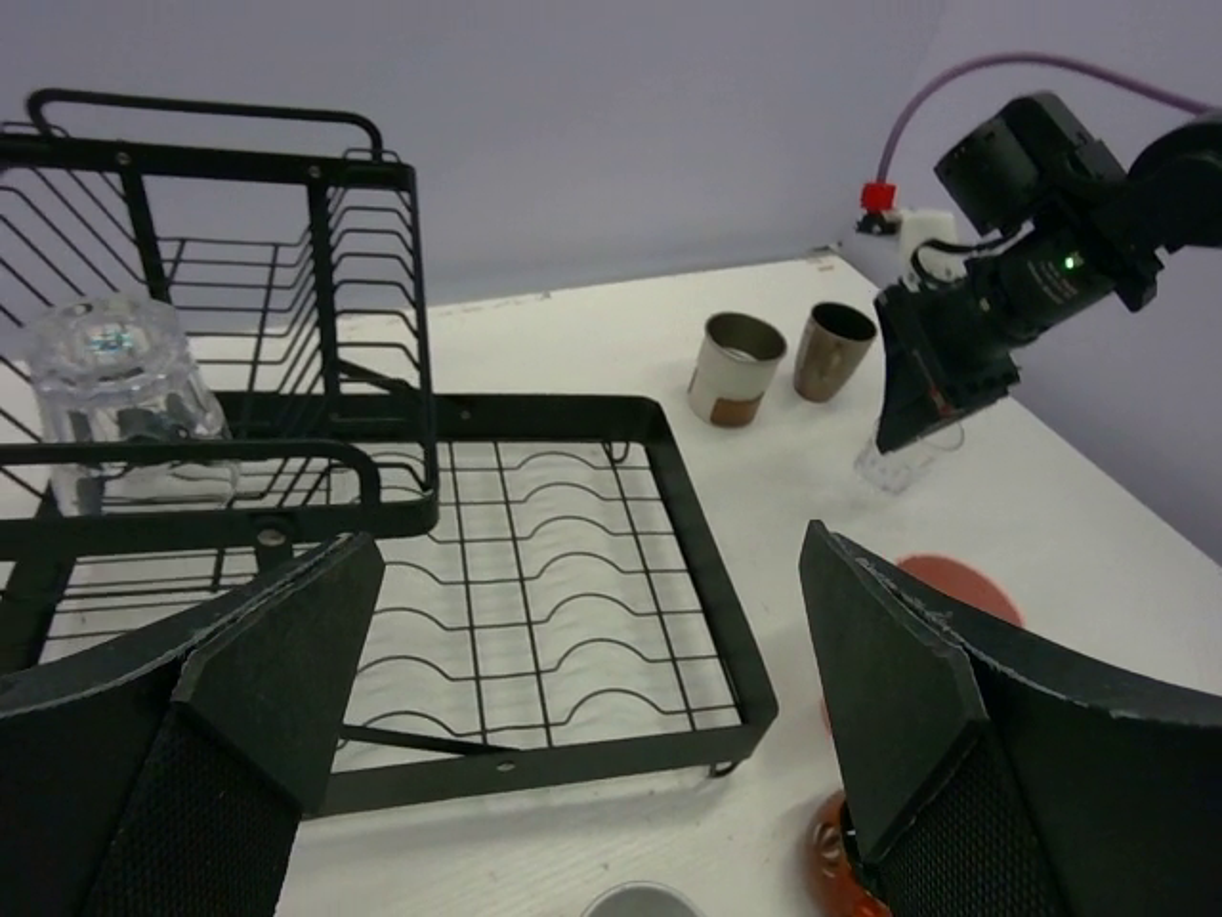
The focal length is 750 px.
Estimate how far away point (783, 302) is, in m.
0.892
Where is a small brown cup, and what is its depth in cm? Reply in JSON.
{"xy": [835, 348], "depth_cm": 70.2}
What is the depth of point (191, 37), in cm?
53.4
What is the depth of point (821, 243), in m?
1.042
